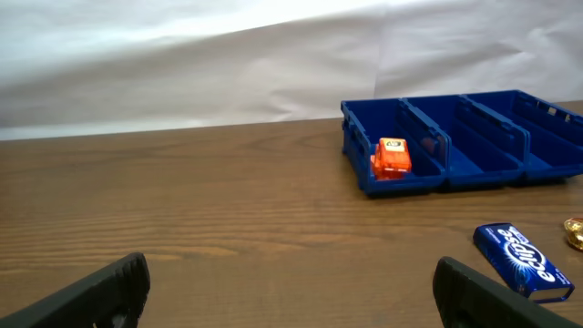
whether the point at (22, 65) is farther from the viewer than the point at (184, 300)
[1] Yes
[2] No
1
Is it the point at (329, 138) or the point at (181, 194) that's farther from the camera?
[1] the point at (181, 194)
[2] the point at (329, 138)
2
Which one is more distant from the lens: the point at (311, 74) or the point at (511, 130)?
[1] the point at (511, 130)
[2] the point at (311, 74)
2
